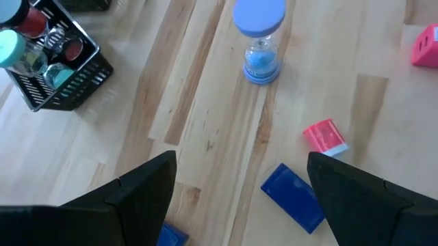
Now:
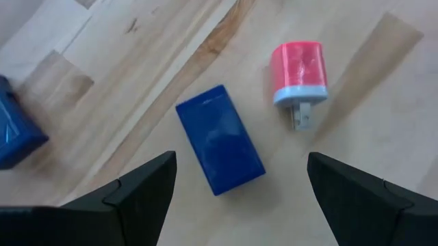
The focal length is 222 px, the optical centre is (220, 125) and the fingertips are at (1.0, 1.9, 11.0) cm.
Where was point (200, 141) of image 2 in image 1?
[286, 204]
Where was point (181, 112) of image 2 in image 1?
[266, 189]
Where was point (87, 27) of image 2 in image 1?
[182, 157]
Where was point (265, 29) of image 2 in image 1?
[289, 115]
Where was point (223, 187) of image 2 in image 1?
[311, 228]
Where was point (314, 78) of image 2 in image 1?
[336, 141]
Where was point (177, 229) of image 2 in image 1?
out of view
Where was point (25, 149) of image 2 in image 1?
out of view
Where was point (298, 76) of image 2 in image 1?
[326, 144]
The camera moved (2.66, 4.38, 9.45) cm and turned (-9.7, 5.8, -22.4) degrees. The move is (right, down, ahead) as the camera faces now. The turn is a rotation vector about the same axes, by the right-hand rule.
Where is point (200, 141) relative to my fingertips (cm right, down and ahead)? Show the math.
Match in image 1: (286, 204)
Lens distortion: small
With the camera's turn undone = (286, 204) rotated by (9.7, -5.8, 22.4) degrees = (235, 177)
Shift in y = 177 - 141 = 36 px
Pixels from centre = 177 - 125 = 52 px
Depth = (focal length × move down - pixels from centre × move ahead) / shift = (222 × 4.38 - 52 × 9.45) / 36 = (972.36 - 491.4) / 36 = 480.96 / 36 = 13.4 cm
Right of the camera = (x - centre x) × depth / focal length = (200 - 220) × 13.4 / 222 = -1.2 cm
Down from the camera = (y - centre y) × depth / focal length = (141 - 125) × 13.4 / 222 = 1.0 cm
From the fingertips = (right, down, depth) - fingertips = (-1.2, 1.0, 13.4) - (1.0, 1.9, 11.0) = (-2.2, -0.9, 2.4) cm
Between the fingers? no
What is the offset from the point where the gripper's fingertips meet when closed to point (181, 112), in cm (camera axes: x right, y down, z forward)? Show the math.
Match in image 1: (266, 189)
Lens distortion: small
With the camera's turn undone = (266, 189) rotated by (9.7, -5.8, 22.4) degrees = (223, 158)
Shift in y = 158 - 112 = 46 px
Pixels from centre = 158 - 125 = 33 px
Depth = (focal length × move down - pixels from centre × move ahead) / shift = (222 × 4.38 - 33 × 9.45) / 46 = (972.36 - 311.85) / 46 = 660.51 / 46 = 14.4 cm
Right of the camera = (x - centre x) × depth / focal length = (181 - 220) × 14.4 / 222 = -2.5 cm
Down from the camera = (y - centre y) × depth / focal length = (112 - 125) × 14.4 / 222 = -0.8 cm
From the fingertips = (right, down, depth) - fingertips = (-2.5, -0.8, 14.4) - (1.0, 1.9, 11.0) = (-3.5, -2.7, 3.4) cm
Between the fingers? no
